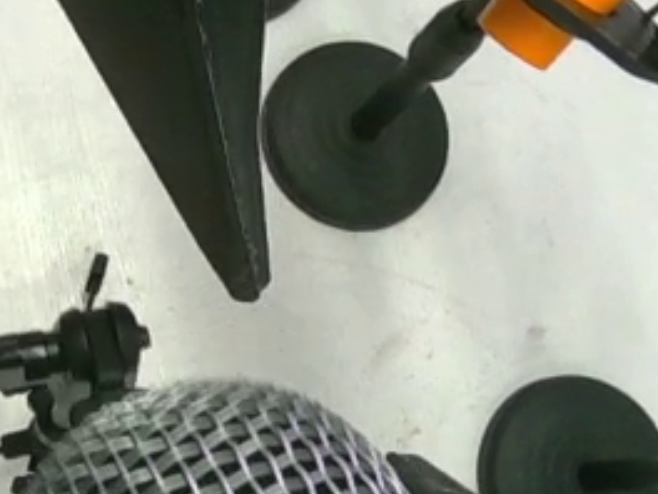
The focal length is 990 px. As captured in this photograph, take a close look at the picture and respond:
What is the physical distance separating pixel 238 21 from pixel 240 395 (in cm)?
7.3

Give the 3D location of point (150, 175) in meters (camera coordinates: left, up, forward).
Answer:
(0.098, 0.039, 0.539)

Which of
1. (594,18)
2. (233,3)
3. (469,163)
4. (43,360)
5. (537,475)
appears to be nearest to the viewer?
(233,3)

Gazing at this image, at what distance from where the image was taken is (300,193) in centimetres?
55.3

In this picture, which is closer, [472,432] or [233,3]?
[233,3]

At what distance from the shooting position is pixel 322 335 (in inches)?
21.57

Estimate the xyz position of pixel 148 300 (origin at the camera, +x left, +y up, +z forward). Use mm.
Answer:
(97, -29, 521)

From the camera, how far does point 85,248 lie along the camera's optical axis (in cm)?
51.7

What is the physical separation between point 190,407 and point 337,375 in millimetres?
436

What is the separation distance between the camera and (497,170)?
609mm

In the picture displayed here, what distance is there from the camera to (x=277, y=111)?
0.56m

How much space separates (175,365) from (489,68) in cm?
26.8

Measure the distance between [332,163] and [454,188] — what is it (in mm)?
81

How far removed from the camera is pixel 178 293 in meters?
0.53

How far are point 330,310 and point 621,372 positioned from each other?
18.3 centimetres

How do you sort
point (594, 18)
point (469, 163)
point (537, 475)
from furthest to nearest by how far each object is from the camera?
point (469, 163), point (537, 475), point (594, 18)

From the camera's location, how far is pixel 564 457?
1.824 feet

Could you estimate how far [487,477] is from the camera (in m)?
0.55

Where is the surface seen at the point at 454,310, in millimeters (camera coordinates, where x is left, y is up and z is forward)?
(-71, -37, 577)

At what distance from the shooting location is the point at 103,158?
533 millimetres

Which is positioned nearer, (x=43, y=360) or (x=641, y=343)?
(x=43, y=360)

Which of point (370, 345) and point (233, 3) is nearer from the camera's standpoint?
point (233, 3)

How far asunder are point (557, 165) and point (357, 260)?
0.14 metres
